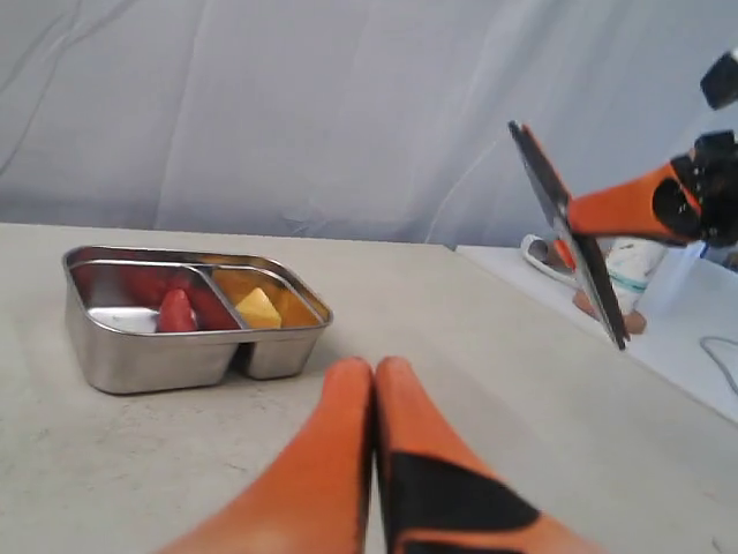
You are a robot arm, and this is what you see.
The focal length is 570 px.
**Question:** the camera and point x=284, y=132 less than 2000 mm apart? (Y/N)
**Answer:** Y

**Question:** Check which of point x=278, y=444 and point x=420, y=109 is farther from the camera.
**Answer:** point x=420, y=109

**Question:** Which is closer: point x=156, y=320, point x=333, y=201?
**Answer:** Point x=156, y=320 is in front.

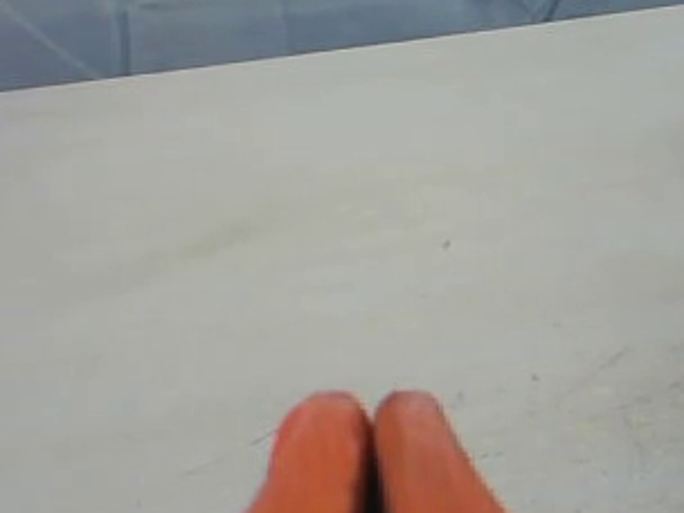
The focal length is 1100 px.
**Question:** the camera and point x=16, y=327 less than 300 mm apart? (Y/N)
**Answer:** N

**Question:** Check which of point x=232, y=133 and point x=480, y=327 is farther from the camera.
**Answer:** point x=232, y=133

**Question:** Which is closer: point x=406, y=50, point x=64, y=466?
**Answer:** Point x=64, y=466 is in front.

